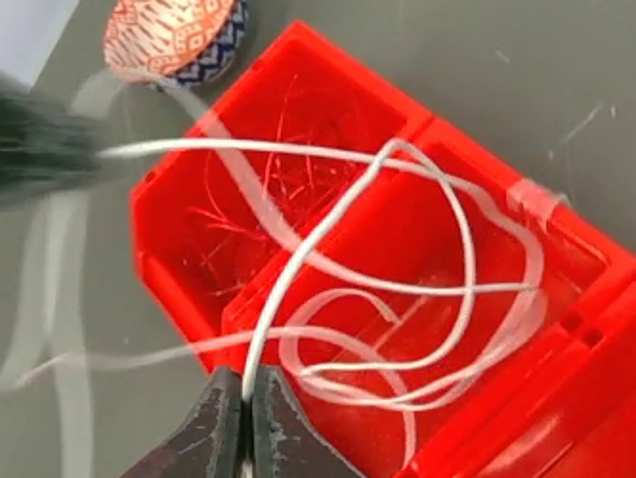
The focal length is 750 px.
The distance from the camera to pixel [453, 153] is 35.0 cm.
Seen from the camera, pixel [258, 104] lies at a depth of 44.3 cm.
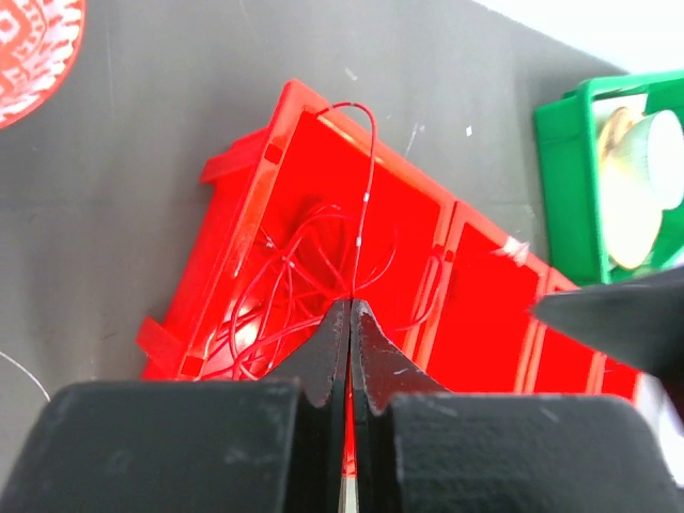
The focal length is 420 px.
The distance from the camera to pixel [428, 347] is 23.3 cm.
Seen from the camera, pixel [454, 305] lies at a depth of 35.7 cm.
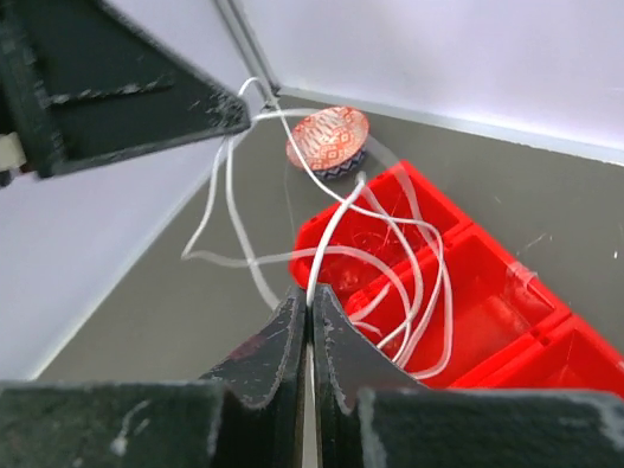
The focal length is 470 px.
The distance from the camera to pixel [81, 237] is 69.6 cm.
Seen from the camera, pixel [438, 63] lies at a depth of 60.7 cm.
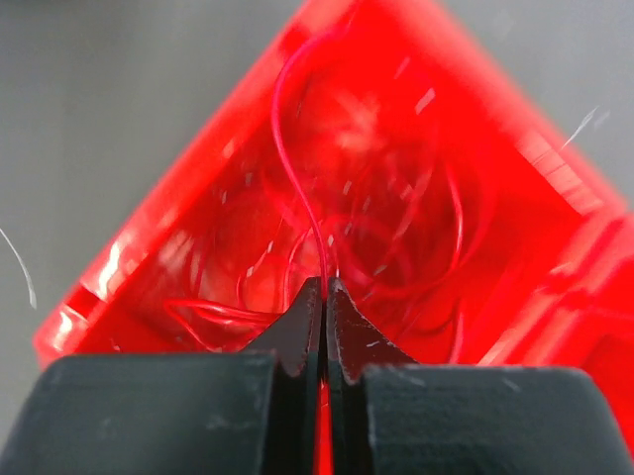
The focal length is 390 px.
The distance from the camera to pixel [211, 73] is 17.5 cm.
Seen from the camera, pixel [90, 106] lies at a depth of 16.8 cm.
